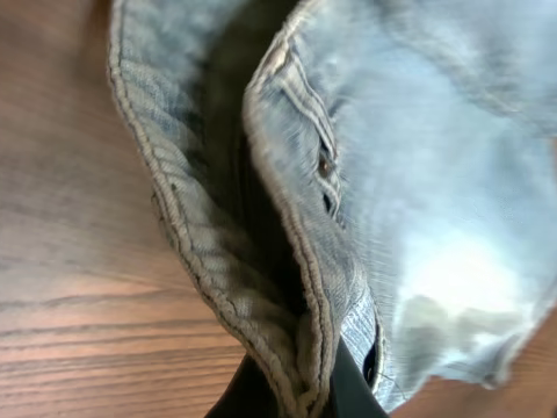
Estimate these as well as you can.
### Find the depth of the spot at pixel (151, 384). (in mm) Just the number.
225

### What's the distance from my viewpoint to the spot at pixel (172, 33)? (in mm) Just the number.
154

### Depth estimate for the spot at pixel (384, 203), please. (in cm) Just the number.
24.9

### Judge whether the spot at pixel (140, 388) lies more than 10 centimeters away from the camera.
Yes

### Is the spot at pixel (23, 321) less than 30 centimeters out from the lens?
Yes

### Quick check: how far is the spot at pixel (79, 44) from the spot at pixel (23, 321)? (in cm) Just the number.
12.5

